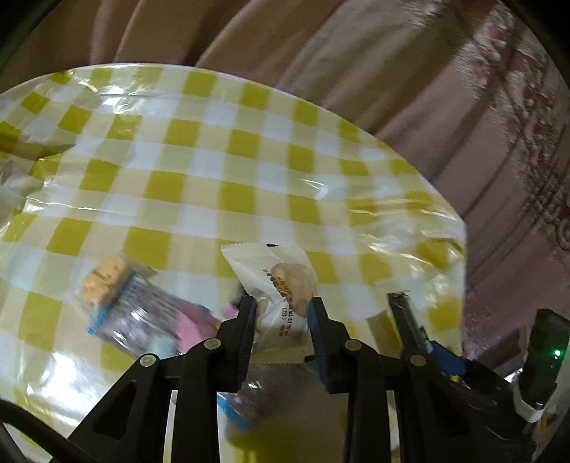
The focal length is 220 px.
[request] Work out how far the cream-white crimped snack packet at column 276, row 285 is from the surface at column 156, row 94. Answer in cm.
[reply] Roughly 40.7 cm.
[request] Which is nearer to the camera, would you say: the surface at column 387, row 187 or the yellow-and-white checked plastic-covered tabletop at column 200, row 150?
[reply] The yellow-and-white checked plastic-covered tabletop at column 200, row 150.
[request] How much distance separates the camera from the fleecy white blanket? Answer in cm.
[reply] There isn't a fleecy white blanket in this view.
[request] So how far away from us is the surface at column 206, row 66 in this picture? Answer in cm.
[reply] Roughly 30.0 cm.
